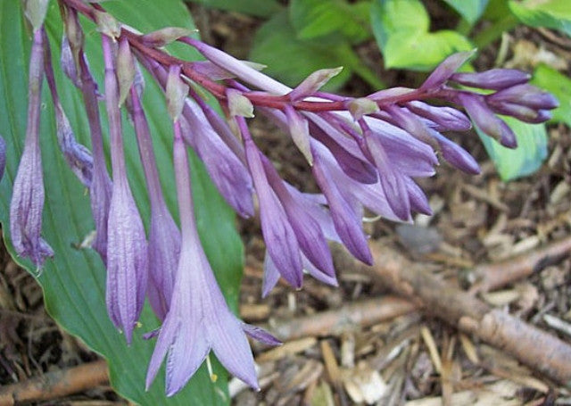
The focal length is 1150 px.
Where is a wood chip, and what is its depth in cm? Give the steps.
Pixel: (287, 349)
Endpoints: (256, 360), (317, 340)
Apparent size = √((317 - 256)² + (360 - 340)²) = 64 px
Physical size ≈ 1.6 cm
Distance from the camera = focal length × physical size / apparent size = 1150 × 1.6 / 64 = 28.8 cm
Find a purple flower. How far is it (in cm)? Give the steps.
Pixel: (123, 222)
Endpoints: (104, 35), (128, 343)
Apparent size = √((128 - 104)² + (343 - 35)²) = 309 px
Physical size ≈ 5.2 cm
Distance from the camera = focal length × physical size / apparent size = 1150 × 5.2 / 309 = 19.4 cm
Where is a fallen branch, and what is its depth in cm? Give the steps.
Pixel: (343, 318)
Endpoints: (264, 327), (412, 303)
Apparent size = √((412 - 264)² + (327 - 303)²) = 150 px
Physical size ≈ 3.8 cm
Distance from the camera = focal length × physical size / apparent size = 1150 × 3.8 / 150 = 29.1 cm
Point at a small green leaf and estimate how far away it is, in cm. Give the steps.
Pixel: (297, 53)
Endpoints: (253, 41), (351, 70)
Apparent size = √((351 - 253)² + (70 - 41)²) = 102 px
Physical size ≈ 2.9 cm
Distance from the camera = focal length × physical size / apparent size = 1150 × 2.9 / 102 = 32.7 cm
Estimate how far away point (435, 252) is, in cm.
31.4
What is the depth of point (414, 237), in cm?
31.6
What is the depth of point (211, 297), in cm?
19.8
